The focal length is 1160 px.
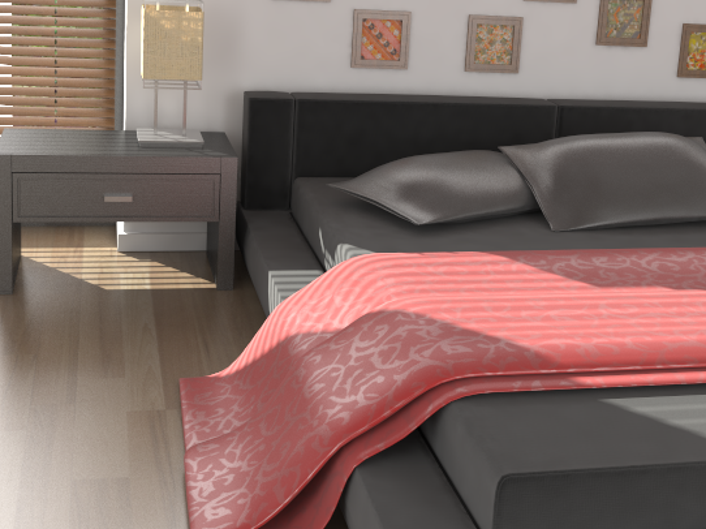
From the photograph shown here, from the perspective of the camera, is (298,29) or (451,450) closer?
(451,450)

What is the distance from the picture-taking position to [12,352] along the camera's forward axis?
10.1 ft

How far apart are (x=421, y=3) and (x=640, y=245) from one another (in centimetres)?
124

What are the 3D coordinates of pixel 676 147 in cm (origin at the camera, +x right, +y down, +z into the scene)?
(101, -36, 354)

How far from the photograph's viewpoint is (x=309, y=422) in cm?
228

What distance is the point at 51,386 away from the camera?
288 cm

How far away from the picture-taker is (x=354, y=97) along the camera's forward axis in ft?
12.5

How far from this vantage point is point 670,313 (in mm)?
2513

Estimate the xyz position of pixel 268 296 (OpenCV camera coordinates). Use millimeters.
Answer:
(-225, 84, 3151)

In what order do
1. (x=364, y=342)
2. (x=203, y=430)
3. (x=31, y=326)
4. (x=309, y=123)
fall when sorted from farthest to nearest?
(x=309, y=123)
(x=31, y=326)
(x=203, y=430)
(x=364, y=342)

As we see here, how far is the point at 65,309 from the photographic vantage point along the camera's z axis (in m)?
3.39

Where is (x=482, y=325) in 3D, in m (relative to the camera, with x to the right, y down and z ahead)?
(0.27, 0.12, 2.38)

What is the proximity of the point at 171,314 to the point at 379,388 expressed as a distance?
1.31 meters

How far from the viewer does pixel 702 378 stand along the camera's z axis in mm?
2243

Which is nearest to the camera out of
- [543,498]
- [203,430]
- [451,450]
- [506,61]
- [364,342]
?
[543,498]

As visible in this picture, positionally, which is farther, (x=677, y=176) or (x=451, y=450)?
(x=677, y=176)

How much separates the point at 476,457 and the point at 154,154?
183 centimetres

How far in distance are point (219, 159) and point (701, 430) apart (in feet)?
6.13

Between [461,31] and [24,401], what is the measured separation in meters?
2.01

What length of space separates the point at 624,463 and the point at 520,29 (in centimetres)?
240

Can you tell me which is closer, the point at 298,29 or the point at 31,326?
the point at 31,326

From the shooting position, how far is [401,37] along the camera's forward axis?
155 inches

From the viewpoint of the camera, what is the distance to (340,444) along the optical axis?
2.16 metres
